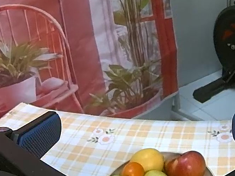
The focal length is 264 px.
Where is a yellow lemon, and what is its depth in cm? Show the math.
Position in the image: (148, 159)
Opposite edges: (129, 160), (164, 160)
Apparent size = 164 - 129 = 35 px
Physical size ≈ 6.1 cm
Depth = focal length × physical size / apparent size = 264 × 6.1 / 35 = 46.0 cm
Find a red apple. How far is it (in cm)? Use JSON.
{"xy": [188, 166], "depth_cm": 39.4}
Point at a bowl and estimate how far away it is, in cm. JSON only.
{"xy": [210, 175], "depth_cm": 40.4}
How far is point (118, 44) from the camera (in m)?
1.012
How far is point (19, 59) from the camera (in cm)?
77.0
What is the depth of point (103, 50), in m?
0.978
